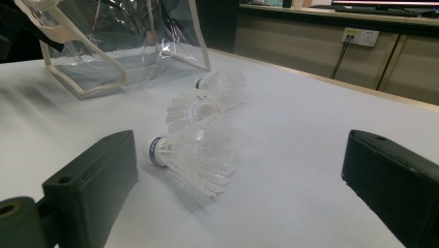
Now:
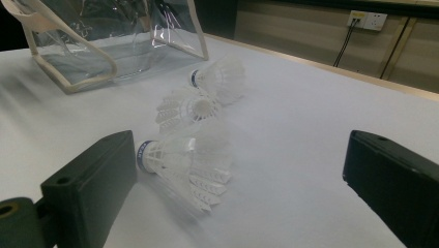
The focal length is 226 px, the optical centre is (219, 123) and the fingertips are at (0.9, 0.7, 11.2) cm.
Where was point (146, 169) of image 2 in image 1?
[158, 161]
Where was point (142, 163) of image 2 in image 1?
[154, 156]
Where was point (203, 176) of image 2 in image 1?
[208, 169]
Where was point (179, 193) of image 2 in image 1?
[187, 183]
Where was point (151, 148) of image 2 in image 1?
[163, 143]
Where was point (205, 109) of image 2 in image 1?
[209, 112]
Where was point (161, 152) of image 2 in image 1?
[171, 146]
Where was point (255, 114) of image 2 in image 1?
[255, 118]
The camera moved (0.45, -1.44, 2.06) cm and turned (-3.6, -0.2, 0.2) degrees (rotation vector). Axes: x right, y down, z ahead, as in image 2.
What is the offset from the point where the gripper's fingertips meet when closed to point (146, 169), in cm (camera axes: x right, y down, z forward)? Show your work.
Same point in image 1: (158, 161)
Lens distortion: small
Corrected for the turn = (158, 161) rotated by (3.6, 0.2, -0.2) degrees = (159, 147)
Disparity in y = 147 - 169 = -22 px
Pixels from centre = 147 - 123 = 24 px
Depth = (focal length × move down - pixels from centre × move ahead) / disparity = (226 × (-1.44) - 24 × 2.06) / (-22) = (-325.44 - 49.44) / (-22) = -374.88 / (-22) = 17.0 cm
Right of the camera = (x - centre x) × depth / focal length = (146 - 219) × 17.0 / 226 = -5.5 cm
Down from the camera = (y - centre y) × depth / focal length = (169 - 123) × 17.0 / 226 = 3.5 cm
From the fingertips = (right, down, depth) - fingertips = (-5.5, 3.5, 17.0) - (0.9, 0.7, 11.2) = (-6.4, 2.8, 5.8) cm
Between the fingers? no
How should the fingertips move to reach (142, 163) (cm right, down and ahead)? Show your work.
Same point in image 1: (154, 156)
Lens distortion: small
Corrected for the turn = (154, 156) rotated by (3.6, 0.2, -0.2) degrees = (155, 142)
Disparity in y = 142 - 163 = -21 px
Pixels from centre = 142 - 123 = 19 px
Depth = (focal length × move down - pixels from centre × move ahead) / disparity = (226 × (-1.44) - 19 × 2.06) / (-21) = (-325.44 - 39.14) / (-21) = -364.58 / (-21) = 17.4 cm
Right of the camera = (x - centre x) × depth / focal length = (142 - 219) × 17.4 / 226 = -5.9 cm
Down from the camera = (y - centre y) × depth / focal length = (163 - 123) × 17.4 / 226 = 3.1 cm
From the fingertips = (right, down, depth) - fingertips = (-5.9, 3.1, 17.4) - (0.9, 0.7, 11.2) = (-6.8, 2.4, 6.2) cm
Between the fingers? no
